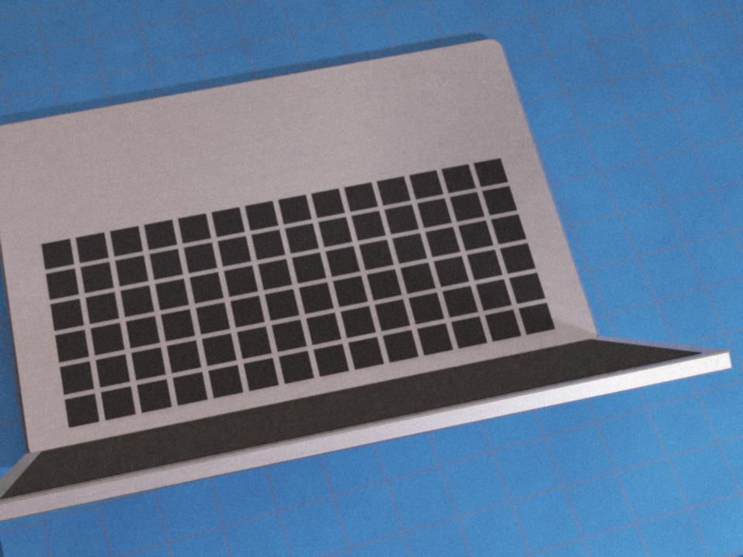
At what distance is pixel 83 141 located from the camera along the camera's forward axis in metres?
0.853

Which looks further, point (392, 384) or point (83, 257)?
point (83, 257)

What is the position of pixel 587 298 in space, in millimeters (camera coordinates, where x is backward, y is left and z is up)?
(-816, -119, -11)

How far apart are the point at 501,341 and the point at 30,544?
26.7 cm

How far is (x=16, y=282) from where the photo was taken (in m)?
0.810

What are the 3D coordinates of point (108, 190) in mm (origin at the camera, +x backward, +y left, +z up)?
(-838, 148, 49)

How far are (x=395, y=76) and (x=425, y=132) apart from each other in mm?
42

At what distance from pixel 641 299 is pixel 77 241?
0.314 m

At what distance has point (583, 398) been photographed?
60.8cm

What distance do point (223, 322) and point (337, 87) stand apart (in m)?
0.166

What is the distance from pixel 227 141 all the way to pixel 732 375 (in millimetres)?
312

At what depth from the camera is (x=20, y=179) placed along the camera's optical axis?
840 millimetres

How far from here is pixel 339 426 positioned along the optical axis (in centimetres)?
60.7

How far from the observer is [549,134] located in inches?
34.53

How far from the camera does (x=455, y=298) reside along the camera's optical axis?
81.1cm

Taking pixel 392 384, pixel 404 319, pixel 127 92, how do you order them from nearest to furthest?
pixel 392 384
pixel 404 319
pixel 127 92

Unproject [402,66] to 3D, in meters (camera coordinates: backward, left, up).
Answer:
(-0.883, -0.019, 0.126)

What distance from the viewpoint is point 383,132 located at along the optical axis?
2.824 ft

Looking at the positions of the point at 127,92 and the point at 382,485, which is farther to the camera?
the point at 127,92

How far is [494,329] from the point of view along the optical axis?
80.3 cm

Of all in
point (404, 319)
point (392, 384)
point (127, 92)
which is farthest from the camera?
point (127, 92)

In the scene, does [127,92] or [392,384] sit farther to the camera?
[127,92]

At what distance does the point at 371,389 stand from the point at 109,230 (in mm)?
185
